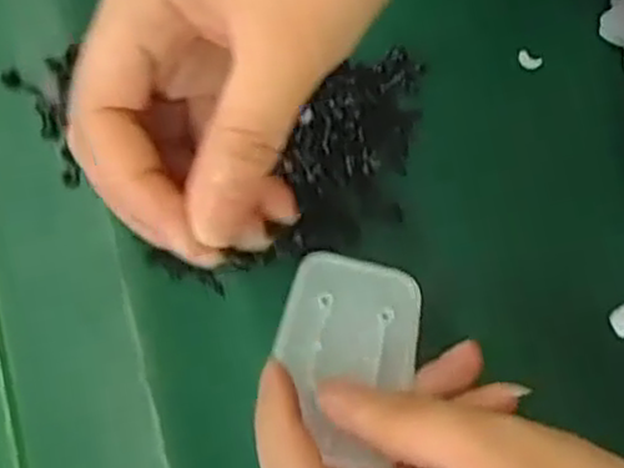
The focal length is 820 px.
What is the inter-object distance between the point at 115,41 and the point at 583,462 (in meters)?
0.166

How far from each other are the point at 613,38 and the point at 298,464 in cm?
23.3

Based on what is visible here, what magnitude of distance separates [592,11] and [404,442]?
0.219 meters

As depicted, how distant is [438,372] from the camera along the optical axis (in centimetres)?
26.3

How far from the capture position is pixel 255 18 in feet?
0.699

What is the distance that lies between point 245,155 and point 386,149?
0.137 meters

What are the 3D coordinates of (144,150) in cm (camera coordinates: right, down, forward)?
(-4.4, -2.2, 22.0)

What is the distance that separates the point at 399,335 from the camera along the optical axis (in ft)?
0.889

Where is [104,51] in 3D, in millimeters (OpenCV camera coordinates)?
(-53, -46, 211)

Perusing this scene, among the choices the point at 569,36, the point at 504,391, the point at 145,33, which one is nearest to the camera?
the point at 145,33

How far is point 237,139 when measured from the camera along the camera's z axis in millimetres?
216

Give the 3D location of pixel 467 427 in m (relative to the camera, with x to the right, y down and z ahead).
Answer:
(0.043, 0.053, 0.225)

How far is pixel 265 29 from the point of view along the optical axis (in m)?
0.214

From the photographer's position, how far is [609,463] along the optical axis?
8.67 inches

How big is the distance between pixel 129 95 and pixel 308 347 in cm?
9.9

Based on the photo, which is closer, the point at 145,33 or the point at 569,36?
the point at 145,33

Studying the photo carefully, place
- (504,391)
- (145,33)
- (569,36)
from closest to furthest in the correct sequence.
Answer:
(145,33), (504,391), (569,36)

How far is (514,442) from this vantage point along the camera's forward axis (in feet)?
0.726

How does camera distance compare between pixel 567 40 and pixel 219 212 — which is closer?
pixel 219 212

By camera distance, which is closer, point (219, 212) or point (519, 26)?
point (219, 212)

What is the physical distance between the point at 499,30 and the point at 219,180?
19.1 cm

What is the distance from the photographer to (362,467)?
0.810 feet

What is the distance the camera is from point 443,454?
0.222 meters
